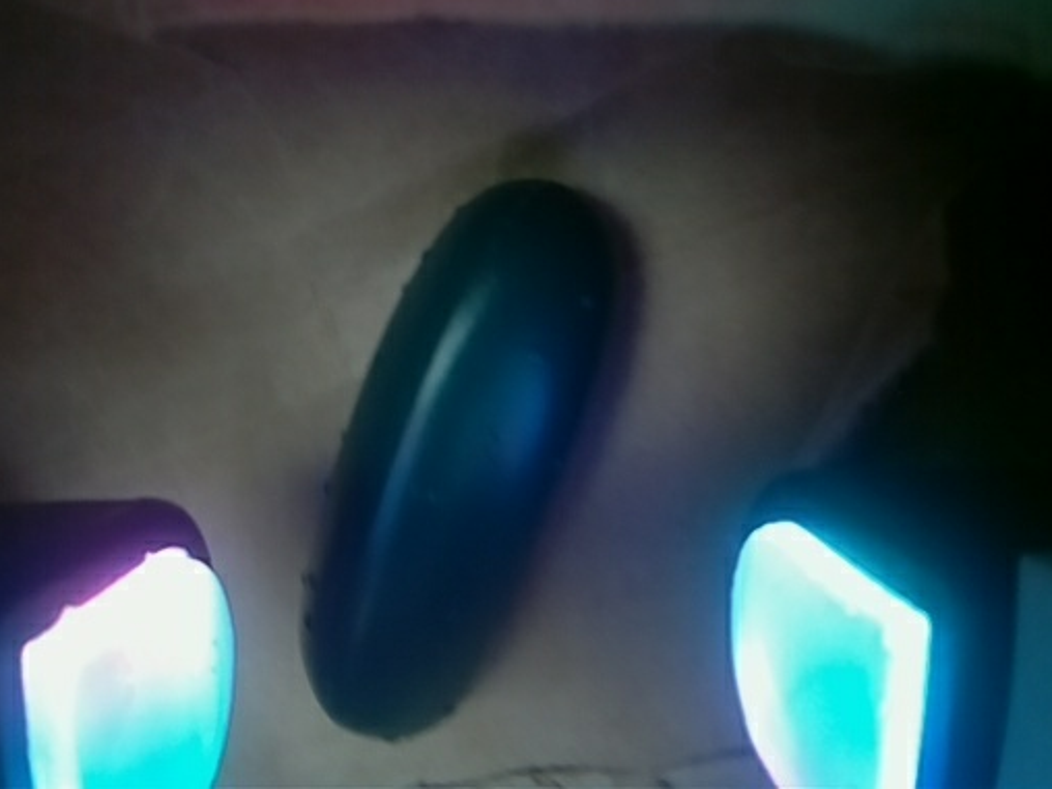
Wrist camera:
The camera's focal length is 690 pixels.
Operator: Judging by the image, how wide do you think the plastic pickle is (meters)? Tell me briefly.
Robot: Side to side, the width of the plastic pickle is about 0.023 m.
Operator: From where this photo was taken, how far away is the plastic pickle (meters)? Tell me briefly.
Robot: The range from the camera to the plastic pickle is 0.067 m.
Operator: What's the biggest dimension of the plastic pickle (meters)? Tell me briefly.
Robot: The longest measurement of the plastic pickle is around 0.065 m.
